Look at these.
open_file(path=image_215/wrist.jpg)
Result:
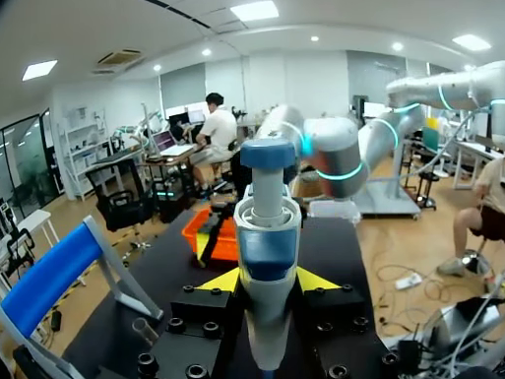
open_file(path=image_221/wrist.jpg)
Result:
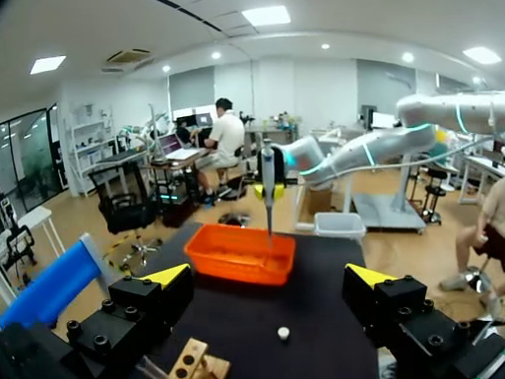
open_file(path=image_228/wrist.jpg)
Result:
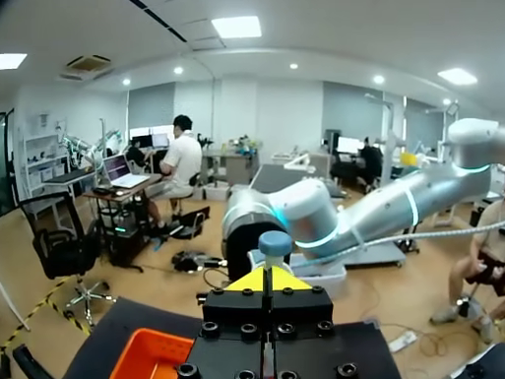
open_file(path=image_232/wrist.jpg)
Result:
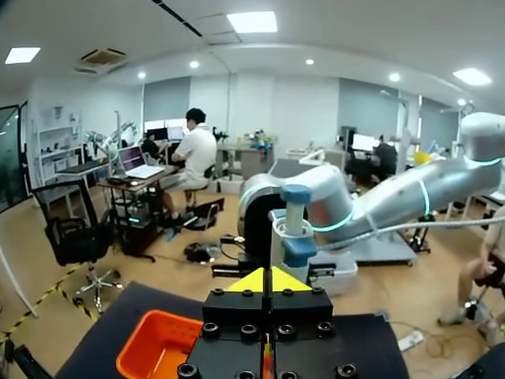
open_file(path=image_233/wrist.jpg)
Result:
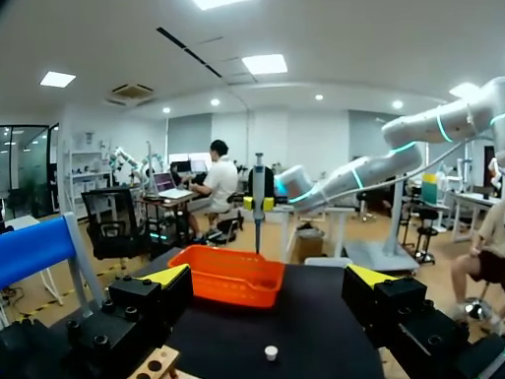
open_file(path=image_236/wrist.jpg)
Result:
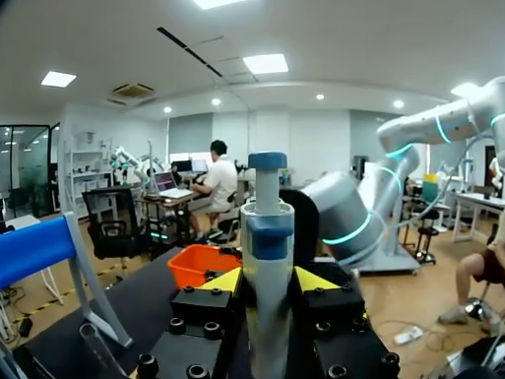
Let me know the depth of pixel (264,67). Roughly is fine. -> Around 2.8 metres.
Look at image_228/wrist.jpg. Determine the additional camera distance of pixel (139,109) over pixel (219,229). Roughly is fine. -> Around 2.4 metres.
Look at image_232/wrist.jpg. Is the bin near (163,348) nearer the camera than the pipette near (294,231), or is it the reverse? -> The pipette.
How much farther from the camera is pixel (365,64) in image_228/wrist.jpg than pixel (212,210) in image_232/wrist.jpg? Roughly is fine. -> 1.2 metres.
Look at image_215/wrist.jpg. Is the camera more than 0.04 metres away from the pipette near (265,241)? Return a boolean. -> True
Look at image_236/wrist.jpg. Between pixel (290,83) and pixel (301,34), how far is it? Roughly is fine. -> Around 1.5 metres.
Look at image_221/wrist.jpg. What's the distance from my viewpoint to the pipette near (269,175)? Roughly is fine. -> Around 0.4 metres.
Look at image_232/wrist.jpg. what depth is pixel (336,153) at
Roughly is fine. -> Around 4.2 metres.
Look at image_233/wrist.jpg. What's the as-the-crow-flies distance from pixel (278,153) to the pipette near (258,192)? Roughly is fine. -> Around 4.8 metres.
